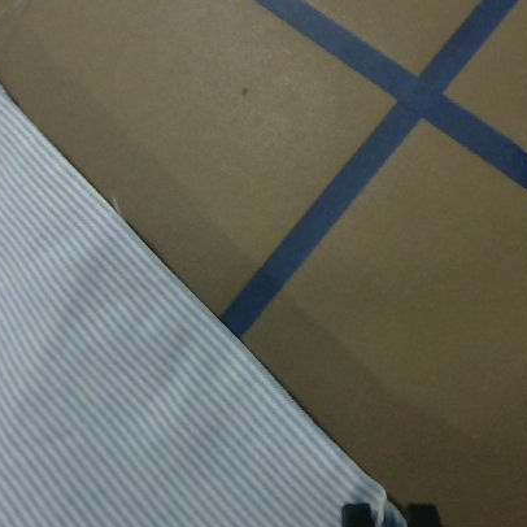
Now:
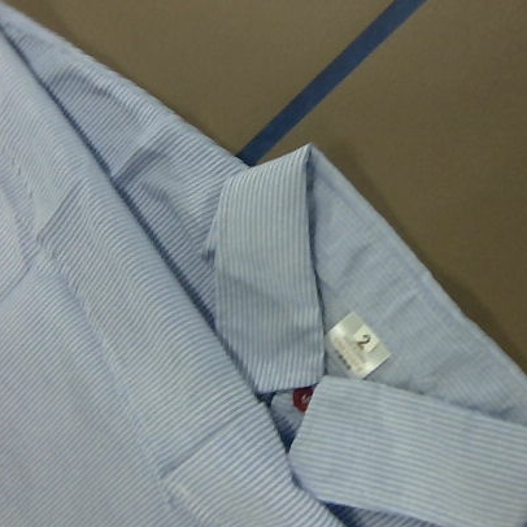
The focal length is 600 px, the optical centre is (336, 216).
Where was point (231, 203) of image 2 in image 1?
out of view
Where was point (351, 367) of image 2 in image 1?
out of view
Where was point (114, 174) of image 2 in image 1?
out of view
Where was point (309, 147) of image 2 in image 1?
out of view
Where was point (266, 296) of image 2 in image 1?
out of view
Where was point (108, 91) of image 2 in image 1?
out of view
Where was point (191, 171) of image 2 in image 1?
out of view
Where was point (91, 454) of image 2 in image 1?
out of view
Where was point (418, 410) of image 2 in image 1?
out of view
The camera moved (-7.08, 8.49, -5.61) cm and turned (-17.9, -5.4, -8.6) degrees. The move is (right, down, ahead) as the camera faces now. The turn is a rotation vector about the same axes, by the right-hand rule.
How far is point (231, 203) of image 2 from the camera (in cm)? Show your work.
In image 1: out of view, so can't triangulate
Depth by eye ≈ 27.2 cm
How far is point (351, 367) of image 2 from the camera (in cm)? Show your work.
In image 1: out of view, so can't triangulate
Depth by eye ≈ 26.4 cm
